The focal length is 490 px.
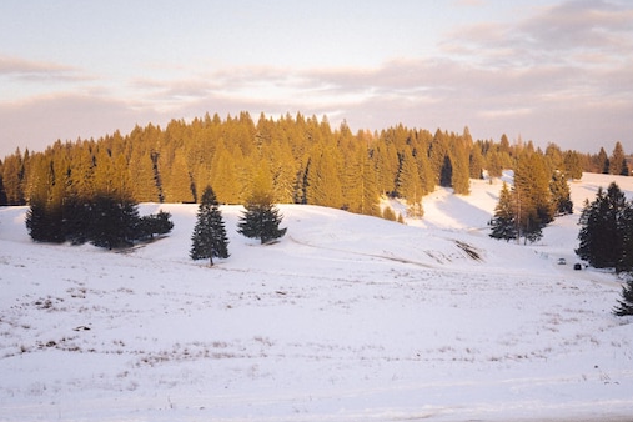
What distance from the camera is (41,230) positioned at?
6519 cm

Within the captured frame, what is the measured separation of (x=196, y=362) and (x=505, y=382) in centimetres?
988

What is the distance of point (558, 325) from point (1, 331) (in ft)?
80.6

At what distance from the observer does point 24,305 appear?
971 inches

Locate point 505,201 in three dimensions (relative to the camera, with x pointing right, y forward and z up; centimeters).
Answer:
(3010, 7670, 148)

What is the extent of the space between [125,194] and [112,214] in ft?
9.23

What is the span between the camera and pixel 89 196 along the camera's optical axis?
209 feet

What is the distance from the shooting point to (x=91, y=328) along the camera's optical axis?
70.7ft

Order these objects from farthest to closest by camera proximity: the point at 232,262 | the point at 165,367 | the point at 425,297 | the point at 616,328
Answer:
the point at 232,262 > the point at 425,297 > the point at 616,328 > the point at 165,367

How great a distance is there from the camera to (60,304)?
2570 cm

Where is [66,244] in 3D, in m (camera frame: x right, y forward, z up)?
(-31.96, 64.82, -4.26)

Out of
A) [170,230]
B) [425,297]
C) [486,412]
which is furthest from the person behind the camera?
[170,230]

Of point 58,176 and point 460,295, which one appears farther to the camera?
point 58,176

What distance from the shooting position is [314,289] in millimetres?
34362

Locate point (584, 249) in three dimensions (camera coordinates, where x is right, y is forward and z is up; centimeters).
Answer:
(3035, 5385, -432)

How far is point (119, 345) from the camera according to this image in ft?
62.8

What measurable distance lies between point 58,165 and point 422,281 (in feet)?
174

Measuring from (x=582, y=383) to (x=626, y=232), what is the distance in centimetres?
3970

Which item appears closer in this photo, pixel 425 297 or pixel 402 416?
pixel 402 416

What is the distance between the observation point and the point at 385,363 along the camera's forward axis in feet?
54.4

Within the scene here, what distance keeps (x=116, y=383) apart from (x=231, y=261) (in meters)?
36.3

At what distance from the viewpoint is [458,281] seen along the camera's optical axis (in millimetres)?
39222

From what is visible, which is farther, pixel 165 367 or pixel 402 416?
pixel 165 367
